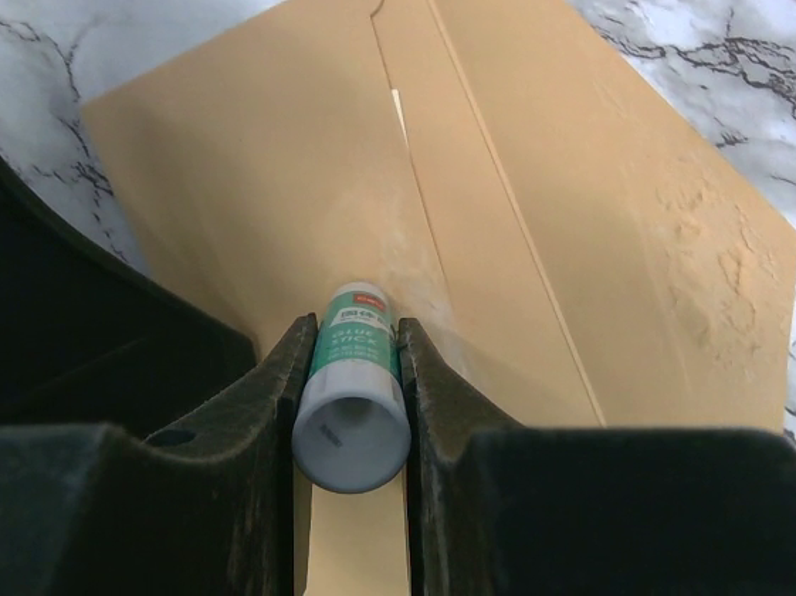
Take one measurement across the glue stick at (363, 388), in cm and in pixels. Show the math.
Actual size ≈ 1.6 cm
Edge pixels: (305, 388), (400, 388)
Size in pixels = 400 − 305 = 95 px
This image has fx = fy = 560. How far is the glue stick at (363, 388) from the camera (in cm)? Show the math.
Distance = focal length × actual size / size in pixels = 560 × 1.6 / 95 = 9.4 cm
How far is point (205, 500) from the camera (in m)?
0.05
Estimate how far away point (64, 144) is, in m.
0.17
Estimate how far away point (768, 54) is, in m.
0.15
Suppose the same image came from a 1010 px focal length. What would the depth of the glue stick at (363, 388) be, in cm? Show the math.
Distance = focal length × actual size / size in pixels = 1010 × 1.6 / 95 = 17.0 cm
